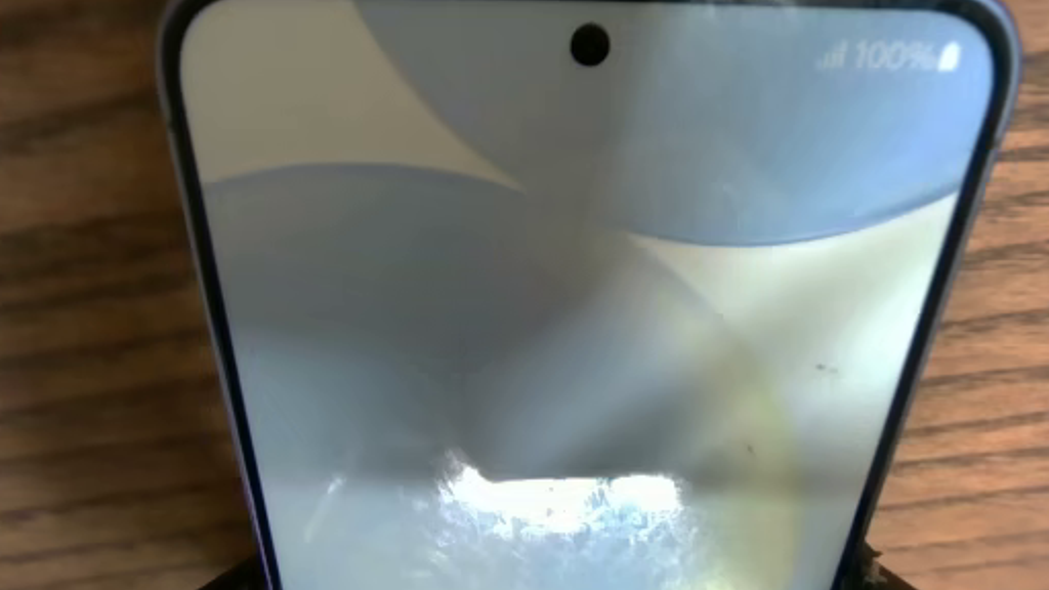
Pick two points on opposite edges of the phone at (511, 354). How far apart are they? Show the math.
Real size ≈ 7.3 cm
Opposite edges: (218, 354), (925, 354)
Size in pixels = 925 - 218 = 707 px
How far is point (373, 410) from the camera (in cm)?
7.1
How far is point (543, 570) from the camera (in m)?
0.081
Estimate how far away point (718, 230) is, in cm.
6.2
